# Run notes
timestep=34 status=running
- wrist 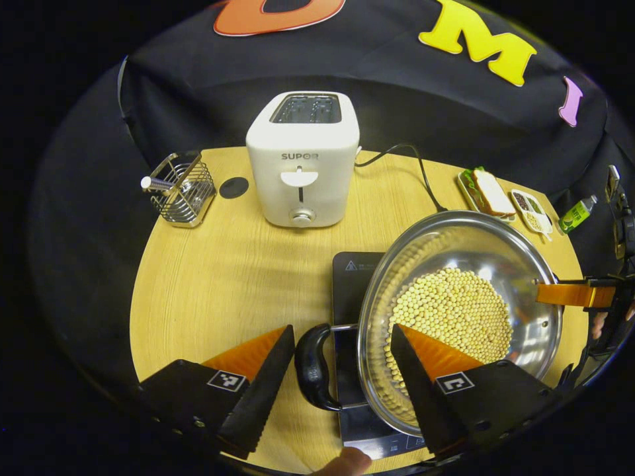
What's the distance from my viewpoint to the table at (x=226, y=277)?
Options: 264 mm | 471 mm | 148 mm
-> 264 mm
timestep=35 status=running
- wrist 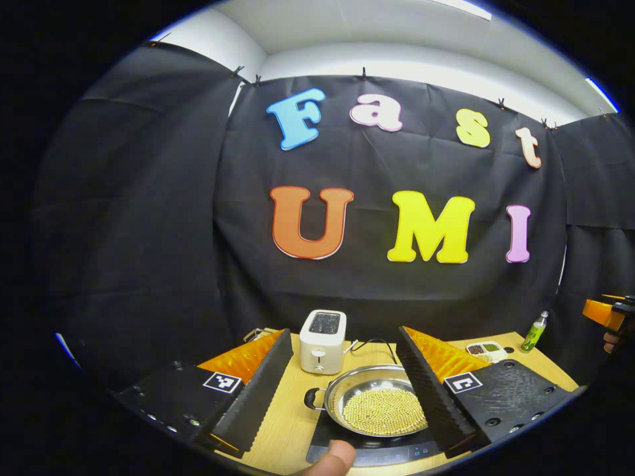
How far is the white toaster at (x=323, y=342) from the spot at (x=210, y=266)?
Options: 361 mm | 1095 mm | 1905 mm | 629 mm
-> 629 mm
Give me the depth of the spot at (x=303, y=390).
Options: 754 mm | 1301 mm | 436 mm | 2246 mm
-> 436 mm
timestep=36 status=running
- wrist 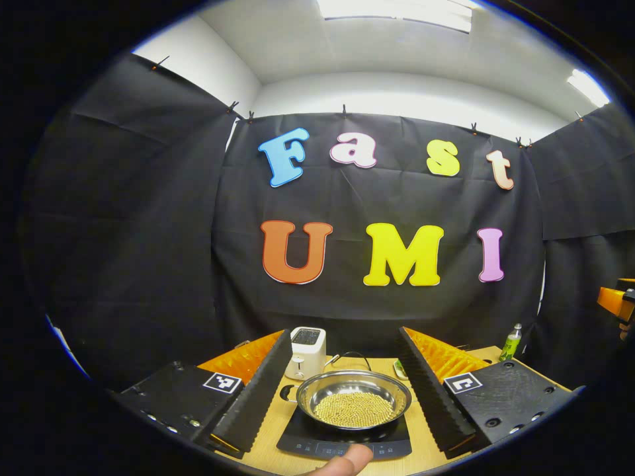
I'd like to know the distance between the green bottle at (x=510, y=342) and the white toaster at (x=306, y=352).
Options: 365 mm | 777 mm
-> 777 mm
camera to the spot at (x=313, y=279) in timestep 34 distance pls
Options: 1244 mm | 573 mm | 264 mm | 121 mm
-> 264 mm
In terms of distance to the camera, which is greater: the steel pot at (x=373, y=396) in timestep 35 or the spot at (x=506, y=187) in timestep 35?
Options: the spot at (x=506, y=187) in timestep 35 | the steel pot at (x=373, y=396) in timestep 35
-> the spot at (x=506, y=187) in timestep 35
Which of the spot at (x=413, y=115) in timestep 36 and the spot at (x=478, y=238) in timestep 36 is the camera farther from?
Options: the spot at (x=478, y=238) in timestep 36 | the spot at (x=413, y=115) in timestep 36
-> the spot at (x=413, y=115) in timestep 36
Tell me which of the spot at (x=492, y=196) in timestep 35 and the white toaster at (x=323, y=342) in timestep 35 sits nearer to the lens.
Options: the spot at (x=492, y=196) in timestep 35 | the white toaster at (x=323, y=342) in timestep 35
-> the white toaster at (x=323, y=342) in timestep 35
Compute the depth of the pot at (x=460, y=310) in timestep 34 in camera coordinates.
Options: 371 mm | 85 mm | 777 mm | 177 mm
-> 177 mm
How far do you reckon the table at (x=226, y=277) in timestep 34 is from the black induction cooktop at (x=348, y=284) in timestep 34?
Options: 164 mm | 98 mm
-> 164 mm
